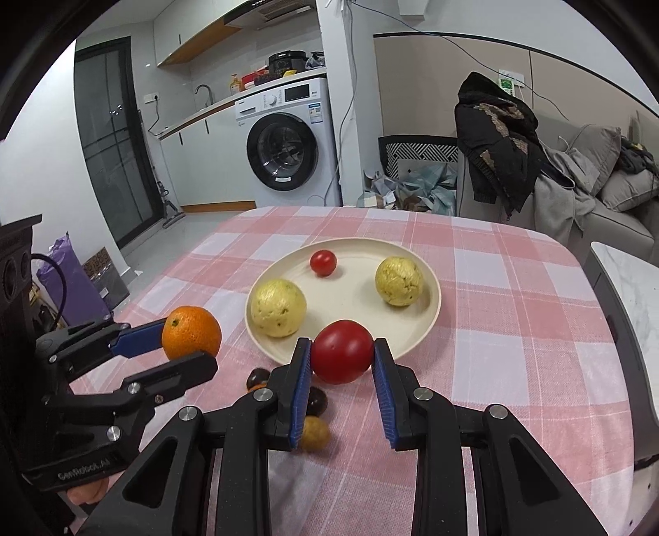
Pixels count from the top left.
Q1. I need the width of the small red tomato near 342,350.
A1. The small red tomato near 342,350 has a width of 0.031 metres.

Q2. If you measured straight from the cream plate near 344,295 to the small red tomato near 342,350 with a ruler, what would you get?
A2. The Euclidean distance from the cream plate near 344,295 to the small red tomato near 342,350 measures 0.174 metres.

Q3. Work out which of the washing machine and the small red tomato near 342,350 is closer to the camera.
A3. Depth-wise, of the washing machine and the small red tomato near 342,350, the nearer is the small red tomato.

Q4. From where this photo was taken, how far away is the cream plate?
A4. The cream plate lies at roughly 0.281 metres from the camera.

